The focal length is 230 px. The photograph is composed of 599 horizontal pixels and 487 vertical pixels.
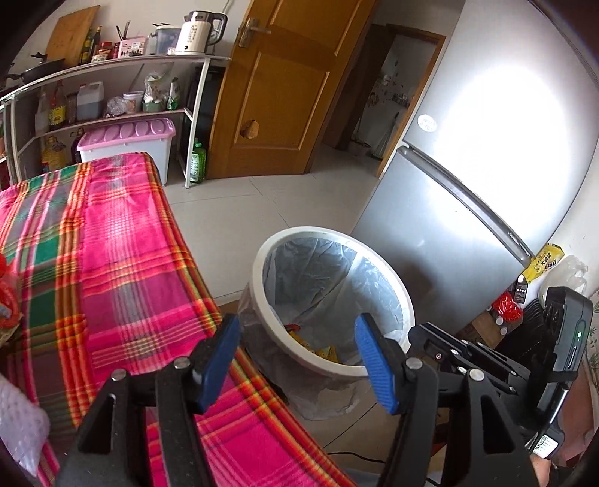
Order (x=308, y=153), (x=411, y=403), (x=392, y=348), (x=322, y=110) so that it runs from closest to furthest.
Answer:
(x=411, y=403), (x=392, y=348), (x=322, y=110), (x=308, y=153)

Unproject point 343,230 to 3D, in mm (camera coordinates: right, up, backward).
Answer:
(286, 165, -1371)

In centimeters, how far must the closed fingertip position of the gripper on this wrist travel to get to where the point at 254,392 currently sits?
6.5

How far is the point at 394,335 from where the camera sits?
297 millimetres

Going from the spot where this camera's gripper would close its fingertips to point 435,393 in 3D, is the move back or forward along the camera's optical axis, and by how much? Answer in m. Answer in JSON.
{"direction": "back", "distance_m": 0.076}

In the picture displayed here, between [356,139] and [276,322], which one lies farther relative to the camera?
[356,139]

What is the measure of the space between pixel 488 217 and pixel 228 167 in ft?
4.320

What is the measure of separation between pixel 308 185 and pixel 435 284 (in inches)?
50.29

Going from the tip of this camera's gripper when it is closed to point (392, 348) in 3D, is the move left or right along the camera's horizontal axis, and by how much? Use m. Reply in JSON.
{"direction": "right", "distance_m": 0.040}

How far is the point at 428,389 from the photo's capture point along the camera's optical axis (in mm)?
57

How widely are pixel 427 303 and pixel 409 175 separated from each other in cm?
36.3

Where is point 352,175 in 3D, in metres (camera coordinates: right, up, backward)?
(0.560, 0.811, -2.146)

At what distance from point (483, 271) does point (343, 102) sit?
2.677 metres

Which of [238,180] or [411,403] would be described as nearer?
[411,403]

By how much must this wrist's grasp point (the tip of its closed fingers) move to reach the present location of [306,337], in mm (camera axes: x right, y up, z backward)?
(21, -128, -317)

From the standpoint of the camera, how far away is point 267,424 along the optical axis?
12.3cm

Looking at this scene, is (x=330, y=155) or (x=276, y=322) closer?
(x=276, y=322)

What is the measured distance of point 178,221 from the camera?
957 mm

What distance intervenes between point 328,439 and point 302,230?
610 millimetres

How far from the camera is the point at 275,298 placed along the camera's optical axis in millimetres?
418

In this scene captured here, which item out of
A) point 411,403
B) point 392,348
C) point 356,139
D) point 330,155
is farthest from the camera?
point 356,139

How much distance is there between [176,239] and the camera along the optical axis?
0.212 metres

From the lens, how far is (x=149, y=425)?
0.305 ft

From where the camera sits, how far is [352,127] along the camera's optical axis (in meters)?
2.598

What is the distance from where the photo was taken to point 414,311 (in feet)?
2.016

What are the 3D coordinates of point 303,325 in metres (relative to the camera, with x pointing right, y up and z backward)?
(0.014, -0.140, -0.459)

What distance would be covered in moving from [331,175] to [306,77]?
3.154 ft
